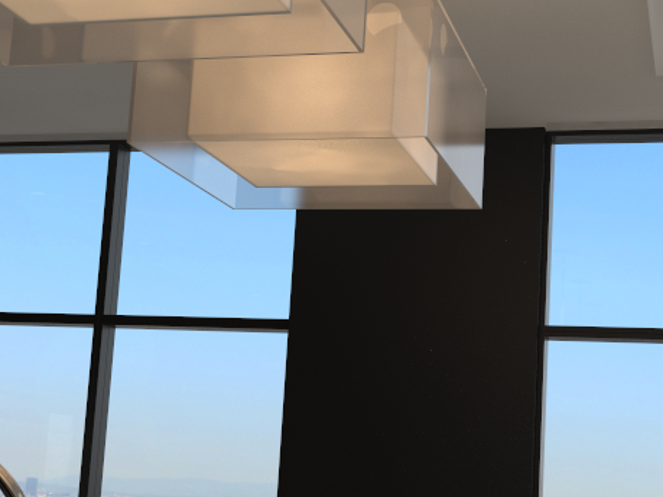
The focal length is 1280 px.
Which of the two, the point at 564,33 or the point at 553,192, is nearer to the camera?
the point at 564,33

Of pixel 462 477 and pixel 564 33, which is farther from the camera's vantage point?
pixel 462 477

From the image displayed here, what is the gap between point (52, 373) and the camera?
4918 millimetres

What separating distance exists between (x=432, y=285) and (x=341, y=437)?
0.62 m

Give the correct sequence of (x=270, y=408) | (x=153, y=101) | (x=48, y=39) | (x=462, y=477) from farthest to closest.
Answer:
(x=270, y=408) > (x=462, y=477) > (x=153, y=101) > (x=48, y=39)

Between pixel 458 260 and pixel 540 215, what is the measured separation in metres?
0.32

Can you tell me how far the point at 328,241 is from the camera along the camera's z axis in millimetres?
4598

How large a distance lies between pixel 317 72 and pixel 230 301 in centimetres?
265

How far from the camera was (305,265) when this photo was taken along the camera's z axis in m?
4.61

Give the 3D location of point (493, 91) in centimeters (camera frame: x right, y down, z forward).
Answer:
(52, -50, 411)

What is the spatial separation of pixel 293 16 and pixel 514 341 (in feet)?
9.00

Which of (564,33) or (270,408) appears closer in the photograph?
(564,33)

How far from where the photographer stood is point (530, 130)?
447 centimetres

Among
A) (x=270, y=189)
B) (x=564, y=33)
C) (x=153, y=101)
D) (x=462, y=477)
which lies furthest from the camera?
(x=462, y=477)

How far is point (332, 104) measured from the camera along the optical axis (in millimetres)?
2172

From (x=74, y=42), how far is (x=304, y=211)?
2816 millimetres

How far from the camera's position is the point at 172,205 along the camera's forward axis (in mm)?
4912

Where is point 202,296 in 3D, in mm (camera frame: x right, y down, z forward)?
(-486, 183, 4804)

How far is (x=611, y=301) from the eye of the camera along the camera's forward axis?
172 inches

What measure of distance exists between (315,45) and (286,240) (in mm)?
3025

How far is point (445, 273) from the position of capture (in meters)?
4.46

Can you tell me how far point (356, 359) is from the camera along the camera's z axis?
449 cm

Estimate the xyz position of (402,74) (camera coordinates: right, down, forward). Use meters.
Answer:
(0.12, -0.29, 2.15)
